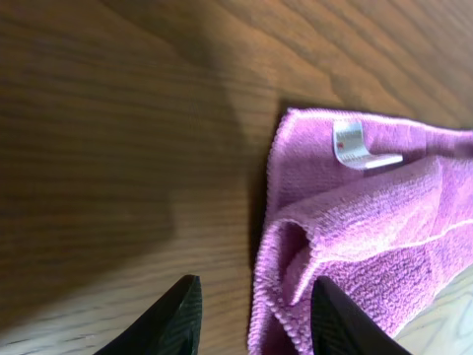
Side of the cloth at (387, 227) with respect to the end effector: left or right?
right
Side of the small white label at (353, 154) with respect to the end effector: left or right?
right
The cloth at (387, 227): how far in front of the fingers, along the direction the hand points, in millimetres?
roughly 52 millimetres
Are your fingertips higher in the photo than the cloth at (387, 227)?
no
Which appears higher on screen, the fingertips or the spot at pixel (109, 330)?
the fingertips
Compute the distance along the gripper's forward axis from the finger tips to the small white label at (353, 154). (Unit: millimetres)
roughly 79 millimetres
